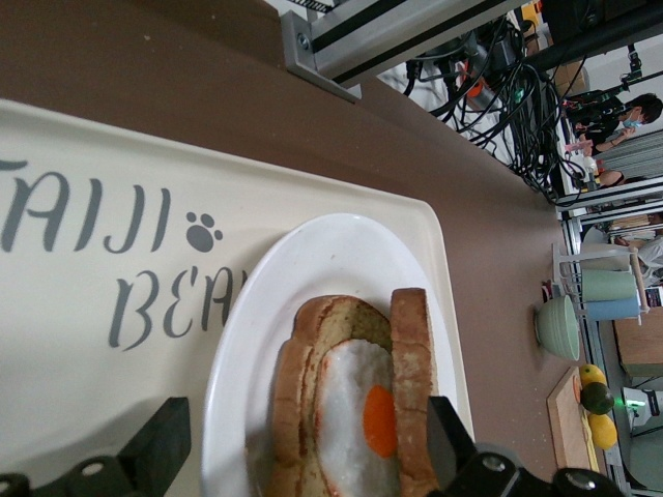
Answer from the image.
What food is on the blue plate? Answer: The plate is white; it holds bread and a fried egg.
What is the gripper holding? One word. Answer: Nothing
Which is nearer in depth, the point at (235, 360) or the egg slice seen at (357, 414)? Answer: point at (235, 360)
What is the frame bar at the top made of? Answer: It seems to be made of metal, probably aluminium.
